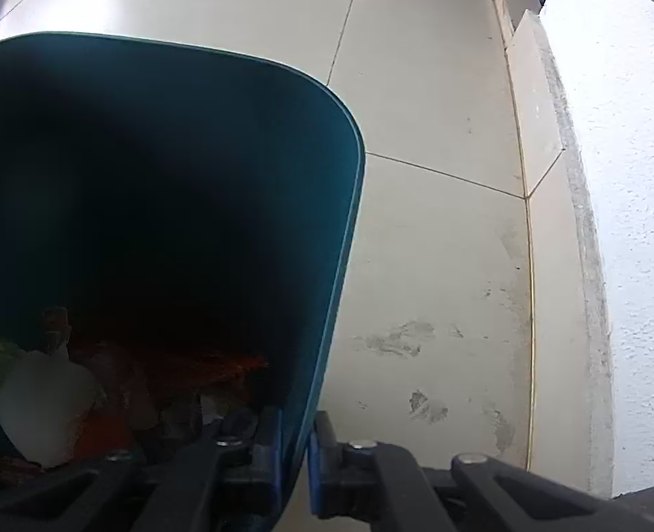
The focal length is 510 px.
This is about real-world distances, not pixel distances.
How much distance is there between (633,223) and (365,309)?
26.9cm

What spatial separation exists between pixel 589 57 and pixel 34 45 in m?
0.591

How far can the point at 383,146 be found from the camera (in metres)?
0.611

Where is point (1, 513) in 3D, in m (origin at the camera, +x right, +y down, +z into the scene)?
(-0.047, 0.035, 0.055)

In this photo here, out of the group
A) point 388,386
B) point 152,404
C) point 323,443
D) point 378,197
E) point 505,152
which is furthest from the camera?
point 505,152

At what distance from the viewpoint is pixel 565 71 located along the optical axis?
0.596 metres

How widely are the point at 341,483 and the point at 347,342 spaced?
37.2 centimetres

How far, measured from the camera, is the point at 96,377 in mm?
334

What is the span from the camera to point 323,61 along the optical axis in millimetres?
690

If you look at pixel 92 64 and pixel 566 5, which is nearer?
pixel 92 64

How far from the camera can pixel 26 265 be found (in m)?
0.270

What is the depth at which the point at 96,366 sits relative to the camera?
1.101 ft

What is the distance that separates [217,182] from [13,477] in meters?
0.212

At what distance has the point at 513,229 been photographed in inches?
22.67

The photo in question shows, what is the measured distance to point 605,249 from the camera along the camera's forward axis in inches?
17.16

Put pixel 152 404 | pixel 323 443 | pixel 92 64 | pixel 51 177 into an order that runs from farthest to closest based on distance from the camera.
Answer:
pixel 152 404, pixel 51 177, pixel 92 64, pixel 323 443

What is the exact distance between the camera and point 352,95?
0.657 metres

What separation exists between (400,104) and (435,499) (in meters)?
0.650

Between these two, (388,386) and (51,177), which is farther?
(388,386)

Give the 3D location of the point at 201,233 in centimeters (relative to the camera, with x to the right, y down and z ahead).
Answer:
(-7.2, -1.9, 28.4)

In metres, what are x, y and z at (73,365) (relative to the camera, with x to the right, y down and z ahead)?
(-0.182, 0.069, 0.323)

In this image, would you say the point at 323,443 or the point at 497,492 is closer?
the point at 497,492

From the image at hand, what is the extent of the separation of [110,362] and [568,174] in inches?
19.22
